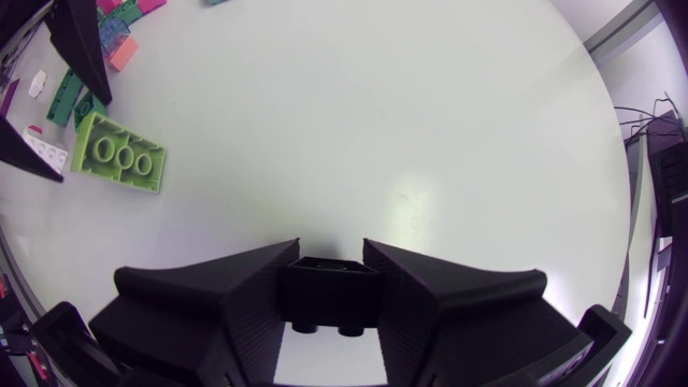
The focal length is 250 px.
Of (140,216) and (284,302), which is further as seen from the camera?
(140,216)

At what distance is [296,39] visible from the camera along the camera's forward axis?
0.529 feet

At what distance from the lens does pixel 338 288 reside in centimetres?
7.4

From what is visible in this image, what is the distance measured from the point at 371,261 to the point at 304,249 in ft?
0.169

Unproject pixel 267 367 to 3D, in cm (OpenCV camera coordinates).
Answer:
(-2.2, 6.0, 6.0)

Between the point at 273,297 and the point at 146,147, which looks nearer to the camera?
the point at 273,297

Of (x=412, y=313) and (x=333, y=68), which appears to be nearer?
(x=412, y=313)

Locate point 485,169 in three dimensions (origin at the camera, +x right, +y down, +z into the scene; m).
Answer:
(0.109, -0.009, 0.154)

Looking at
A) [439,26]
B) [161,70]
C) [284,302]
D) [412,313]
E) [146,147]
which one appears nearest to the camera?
[412,313]

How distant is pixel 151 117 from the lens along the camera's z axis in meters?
0.142

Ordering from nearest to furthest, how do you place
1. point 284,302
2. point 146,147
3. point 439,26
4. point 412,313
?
1. point 412,313
2. point 284,302
3. point 146,147
4. point 439,26

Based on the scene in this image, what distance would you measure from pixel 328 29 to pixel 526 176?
0.656 ft

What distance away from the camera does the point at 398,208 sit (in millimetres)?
144

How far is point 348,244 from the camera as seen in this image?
13.8 cm

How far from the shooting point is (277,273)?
2.92 inches

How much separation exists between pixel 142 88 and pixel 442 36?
26.3 cm

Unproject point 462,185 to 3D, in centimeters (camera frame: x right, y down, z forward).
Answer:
(8.7, 0.3, 15.1)

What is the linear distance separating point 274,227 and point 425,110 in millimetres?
126

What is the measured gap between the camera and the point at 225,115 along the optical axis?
14.6 cm

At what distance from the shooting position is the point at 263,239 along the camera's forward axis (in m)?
0.135

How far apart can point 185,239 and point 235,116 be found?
8.5cm

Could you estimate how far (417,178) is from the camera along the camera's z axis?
14.9 cm
